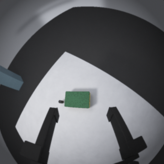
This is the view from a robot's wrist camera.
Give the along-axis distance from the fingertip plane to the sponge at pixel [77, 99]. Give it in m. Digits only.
0.163
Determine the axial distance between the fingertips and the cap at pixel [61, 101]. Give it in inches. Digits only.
7.0
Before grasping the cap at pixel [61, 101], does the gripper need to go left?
yep
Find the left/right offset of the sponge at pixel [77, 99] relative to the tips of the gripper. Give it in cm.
1.3 left
